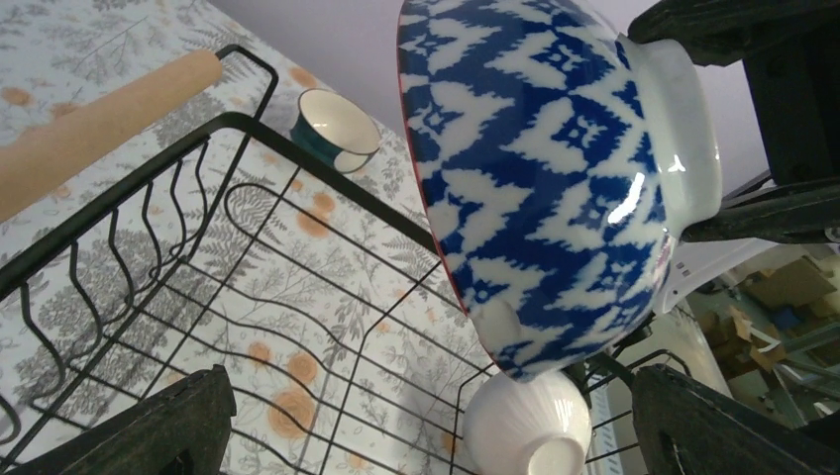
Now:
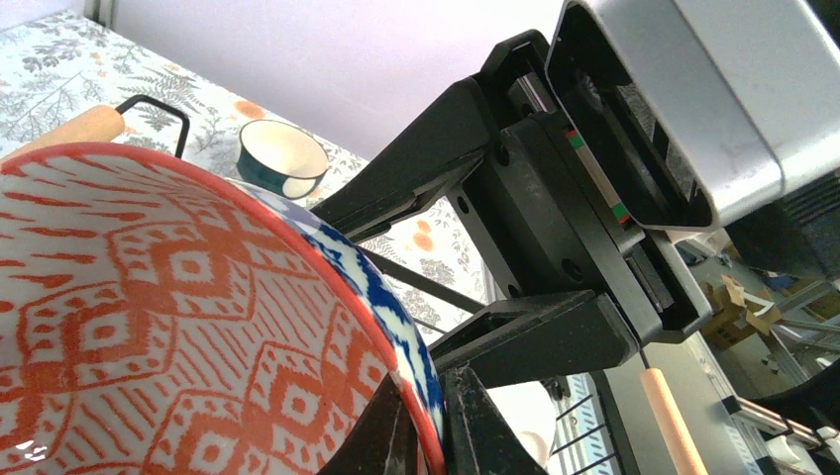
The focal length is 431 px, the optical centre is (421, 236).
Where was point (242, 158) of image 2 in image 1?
[298, 125]
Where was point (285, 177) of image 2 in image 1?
[339, 150]
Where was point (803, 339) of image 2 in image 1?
[804, 382]
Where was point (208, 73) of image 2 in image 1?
[266, 35]
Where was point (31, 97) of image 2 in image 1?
[98, 36]
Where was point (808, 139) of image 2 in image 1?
out of view
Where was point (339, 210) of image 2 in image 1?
moved
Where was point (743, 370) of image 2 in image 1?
hidden
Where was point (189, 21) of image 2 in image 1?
out of view
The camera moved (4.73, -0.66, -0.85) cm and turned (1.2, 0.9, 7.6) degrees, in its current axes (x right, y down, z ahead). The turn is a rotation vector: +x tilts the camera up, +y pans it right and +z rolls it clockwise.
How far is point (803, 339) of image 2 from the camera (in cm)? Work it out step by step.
Same point in image 1: (804, 382)
Lens distortion: small
Corrected for the turn = (804, 382) rotated by (-1.2, -0.9, -7.6) degrees = (811, 339)
Shift in x = 811 - 803 = 8 px, too small to triangulate
Estimated depth ~ 292.5 cm
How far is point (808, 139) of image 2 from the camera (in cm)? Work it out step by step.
Same point in image 1: out of view, so can't triangulate
Estimated depth ~ 5.7 cm
